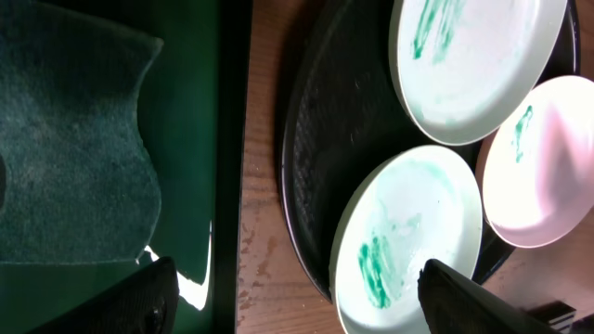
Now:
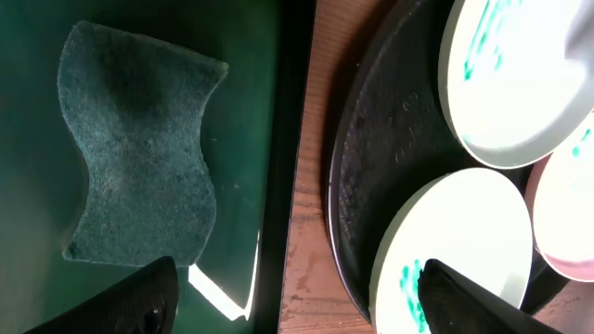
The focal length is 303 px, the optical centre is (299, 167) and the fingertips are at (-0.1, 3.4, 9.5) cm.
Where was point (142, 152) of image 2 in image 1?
[67, 138]
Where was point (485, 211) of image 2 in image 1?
[439, 187]
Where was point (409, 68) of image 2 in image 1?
[360, 46]
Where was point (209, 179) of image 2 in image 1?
[150, 166]
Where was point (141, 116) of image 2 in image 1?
[61, 97]
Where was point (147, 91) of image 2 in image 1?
[65, 69]
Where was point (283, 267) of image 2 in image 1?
[237, 257]
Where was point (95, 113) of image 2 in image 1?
[3, 95]
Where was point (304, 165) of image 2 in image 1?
[256, 149]
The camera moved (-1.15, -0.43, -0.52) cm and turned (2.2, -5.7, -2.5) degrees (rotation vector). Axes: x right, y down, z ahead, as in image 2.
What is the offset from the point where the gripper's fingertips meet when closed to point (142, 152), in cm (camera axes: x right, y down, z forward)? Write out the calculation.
In image 1: (67, 138)
Lens distortion: small
With the camera's turn undone = (67, 138) rotated by (-2.2, 5.7, 2.5) degrees = (113, 142)
Parallax in x = 113 − 142 = -29 px
Pixels from centre = 113 − 299 = -186 px
Depth = (focal length × move right − pixels from centre × move ahead) / parallax = (303 × (-1.15) − (-186) × (-0.52)) / (-29) = (-348.45 − 96.72) / (-29) = -445.17 / (-29) = 15.4 cm
Right of the camera = (x − centre x) × depth / focal length = (142 − 299) × 15.4 / 303 = -8.0 cm
Down from the camera = (y − centre y) × depth / focal length = (152 − 167) × 15.4 / 303 = -0.8 cm
Offset = (right, down, depth) − fingertips = (-8.0, -0.8, 15.4) − (-0.1, 3.4, 9.5) = (-7.9, -4.2, 5.9) cm
Between the fingers? no
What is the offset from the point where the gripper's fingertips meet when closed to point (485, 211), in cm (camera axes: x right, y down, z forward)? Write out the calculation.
In image 1: (439, 187)
Lens distortion: small
With the camera's turn undone = (439, 187) rotated by (-2.2, 5.7, 2.5) degrees = (477, 207)
Parallax in x = 477 − 485 = -8 px, too small to triangulate
Depth by eye ≈ 26.5 cm
Right of the camera ≈ 16.5 cm
Down from the camera ≈ 3.9 cm
Offset = (right, down, depth) − fingertips = (16.5, 3.9, 26.5) − (-0.1, 3.4, 9.5) = (16.6, 0.5, 17.0) cm
Between the fingers? no
